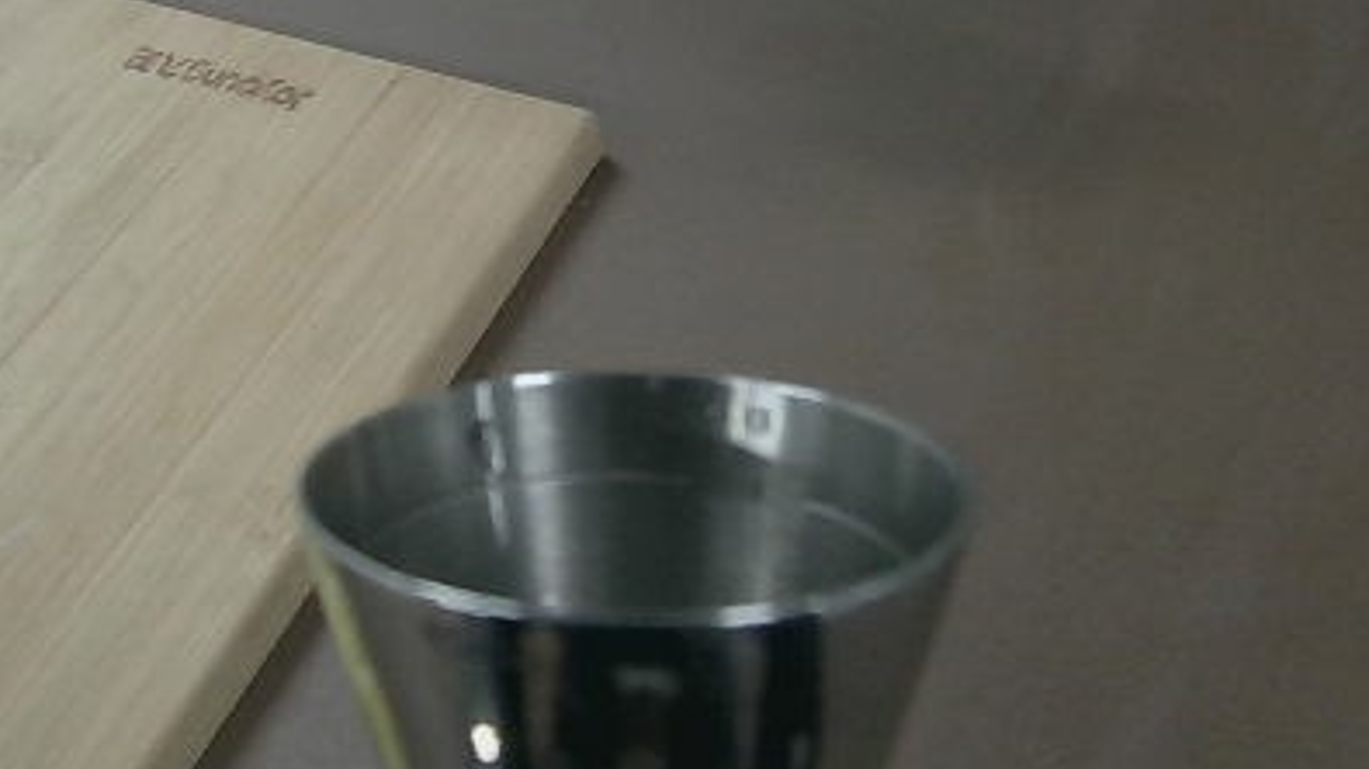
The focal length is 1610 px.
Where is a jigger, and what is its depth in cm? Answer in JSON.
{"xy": [646, 715], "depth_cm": 9.7}
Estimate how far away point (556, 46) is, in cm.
49.3
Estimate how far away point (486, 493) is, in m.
0.133
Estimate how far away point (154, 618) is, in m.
0.360
